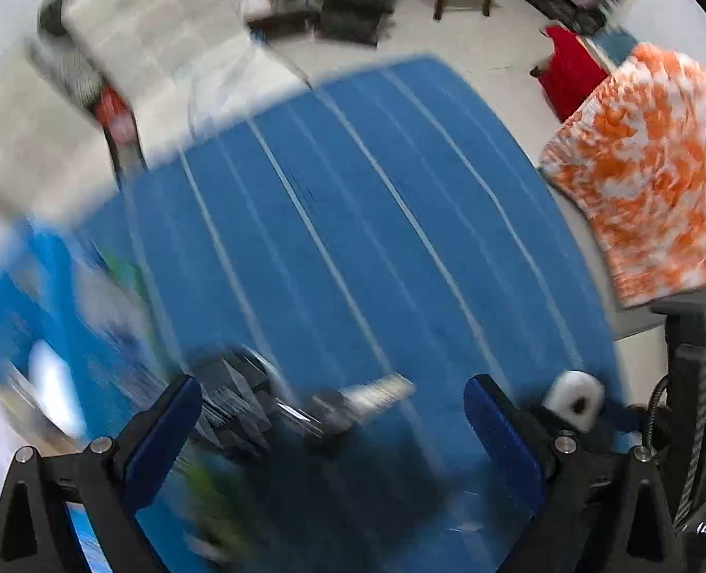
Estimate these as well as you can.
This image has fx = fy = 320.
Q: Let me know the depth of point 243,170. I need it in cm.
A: Maybe 23.7 cm.
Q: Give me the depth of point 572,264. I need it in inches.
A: Depth: 8.6 in.
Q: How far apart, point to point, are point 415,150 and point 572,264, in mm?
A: ~159 mm
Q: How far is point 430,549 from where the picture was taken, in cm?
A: Approximately 17.9 cm.
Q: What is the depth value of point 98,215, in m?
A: Point 98,215 sits about 0.234 m away.
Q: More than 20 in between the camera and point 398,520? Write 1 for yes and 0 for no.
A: 0
